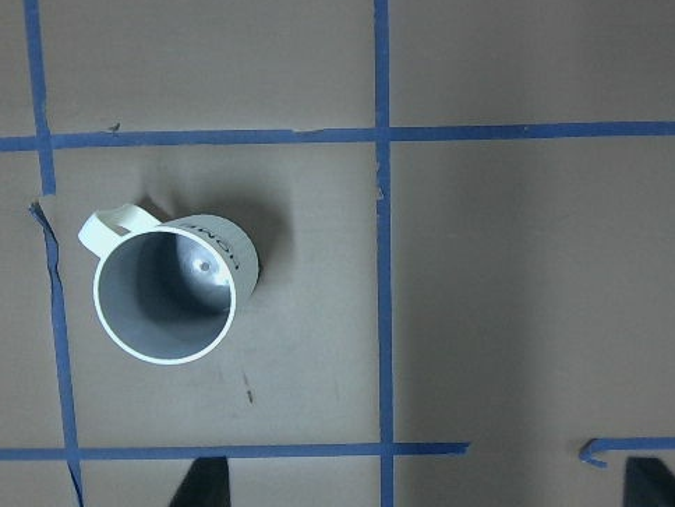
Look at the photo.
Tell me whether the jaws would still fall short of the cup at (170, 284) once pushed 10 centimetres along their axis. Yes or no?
yes

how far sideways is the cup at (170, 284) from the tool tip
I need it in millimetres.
161 millimetres to the left

